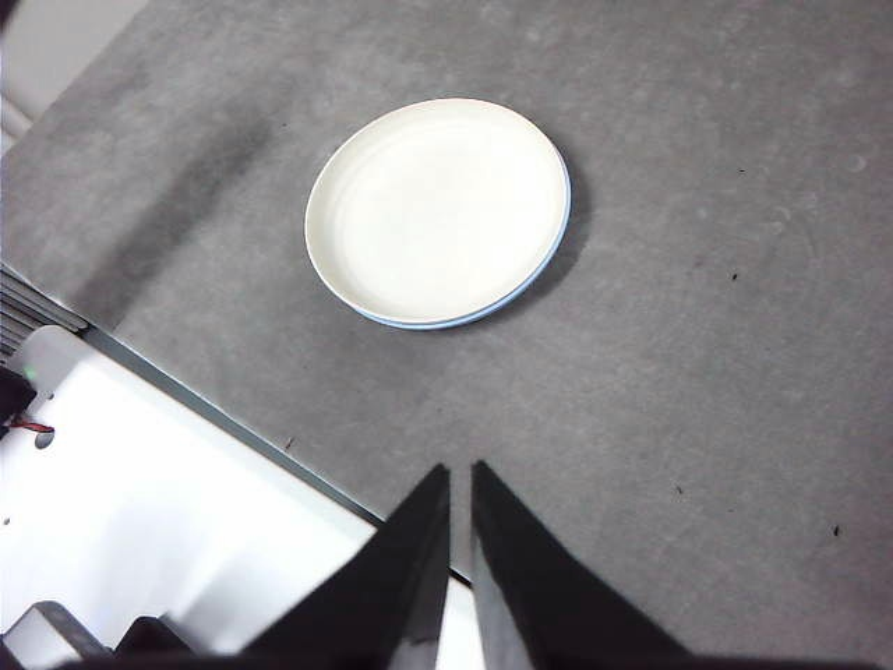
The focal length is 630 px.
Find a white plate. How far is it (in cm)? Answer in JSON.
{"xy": [438, 208], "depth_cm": 49.8}
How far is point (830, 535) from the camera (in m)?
0.341
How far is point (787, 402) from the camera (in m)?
0.376
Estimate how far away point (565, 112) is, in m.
0.518
